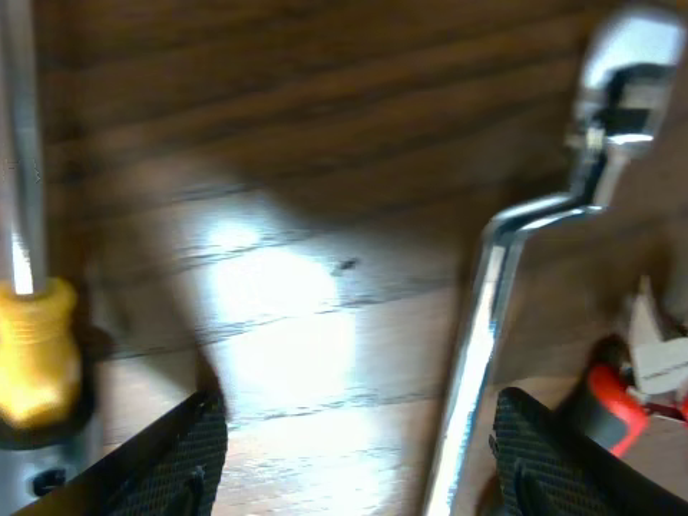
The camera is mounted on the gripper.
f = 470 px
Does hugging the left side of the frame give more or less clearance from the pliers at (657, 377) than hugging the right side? More.
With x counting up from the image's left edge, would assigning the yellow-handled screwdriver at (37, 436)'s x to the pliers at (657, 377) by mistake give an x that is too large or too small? Too small.
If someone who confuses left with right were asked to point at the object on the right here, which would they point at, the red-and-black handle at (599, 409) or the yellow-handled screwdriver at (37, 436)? The yellow-handled screwdriver.
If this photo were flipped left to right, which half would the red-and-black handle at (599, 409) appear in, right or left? Left.
